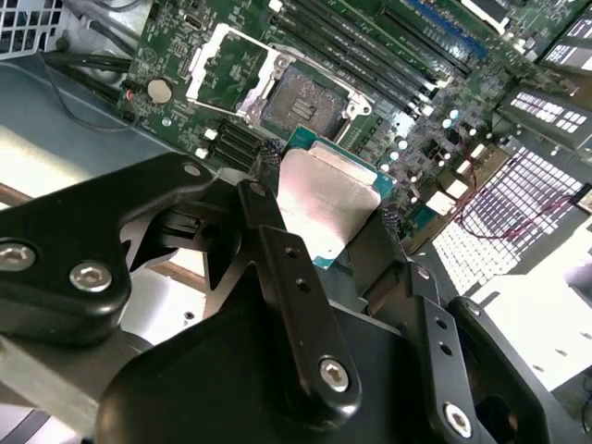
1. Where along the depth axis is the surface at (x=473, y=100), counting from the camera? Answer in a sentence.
The surface at (x=473, y=100) sits about 12.4 inches away.
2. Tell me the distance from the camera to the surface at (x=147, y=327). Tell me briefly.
Depth: 17.3 inches.
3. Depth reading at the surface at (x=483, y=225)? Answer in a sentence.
The camera is 11.6 inches from the surface at (x=483, y=225).
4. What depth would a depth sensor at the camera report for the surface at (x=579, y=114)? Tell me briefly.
Close to 9.2 inches.
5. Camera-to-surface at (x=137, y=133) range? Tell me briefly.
Looks like 12.9 inches.
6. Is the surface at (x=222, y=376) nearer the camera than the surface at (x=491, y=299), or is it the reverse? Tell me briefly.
The surface at (x=222, y=376), it seems.
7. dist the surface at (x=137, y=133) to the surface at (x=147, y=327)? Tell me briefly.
Best guess: 9.4 inches.
